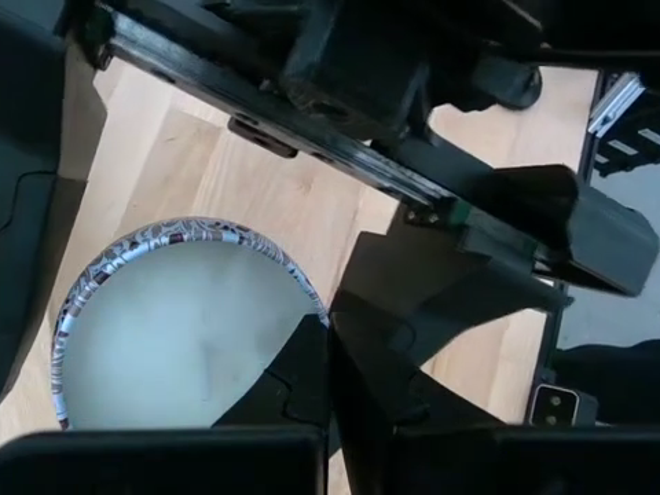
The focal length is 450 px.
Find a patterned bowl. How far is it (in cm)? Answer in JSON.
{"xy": [191, 297], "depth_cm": 10.5}
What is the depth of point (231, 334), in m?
0.108
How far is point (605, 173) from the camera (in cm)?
71.8
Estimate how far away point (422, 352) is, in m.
0.113
